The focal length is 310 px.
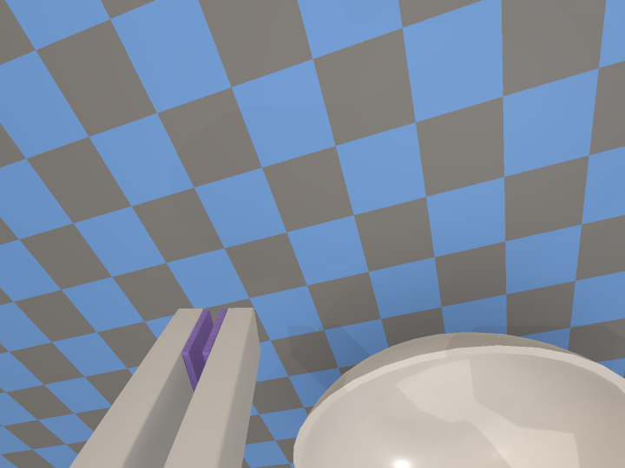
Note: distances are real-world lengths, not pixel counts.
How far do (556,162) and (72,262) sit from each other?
0.164 meters

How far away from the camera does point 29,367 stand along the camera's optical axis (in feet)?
0.465

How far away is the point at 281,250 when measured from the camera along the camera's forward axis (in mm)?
107

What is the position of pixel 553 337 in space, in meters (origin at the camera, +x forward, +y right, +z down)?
(0.122, 0.095, 0.041)

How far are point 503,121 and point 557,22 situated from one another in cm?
2.4

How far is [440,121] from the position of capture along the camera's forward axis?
0.086 m

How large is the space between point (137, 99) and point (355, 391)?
0.133 meters

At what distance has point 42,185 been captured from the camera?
0.099 meters

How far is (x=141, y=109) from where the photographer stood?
8.7cm

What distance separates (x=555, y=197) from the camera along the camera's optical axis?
0.312 ft

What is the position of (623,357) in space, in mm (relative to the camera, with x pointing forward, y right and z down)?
(126, 127, 50)

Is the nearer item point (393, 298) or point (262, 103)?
point (262, 103)

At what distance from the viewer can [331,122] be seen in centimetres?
8.7

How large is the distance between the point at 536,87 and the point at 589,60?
1.3 cm

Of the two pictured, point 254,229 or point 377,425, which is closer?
point 254,229

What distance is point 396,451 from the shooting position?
5.94 inches

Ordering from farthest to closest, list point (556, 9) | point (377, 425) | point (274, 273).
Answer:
1. point (377, 425)
2. point (274, 273)
3. point (556, 9)

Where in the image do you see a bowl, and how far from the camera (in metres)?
[468,408], 0.138 metres
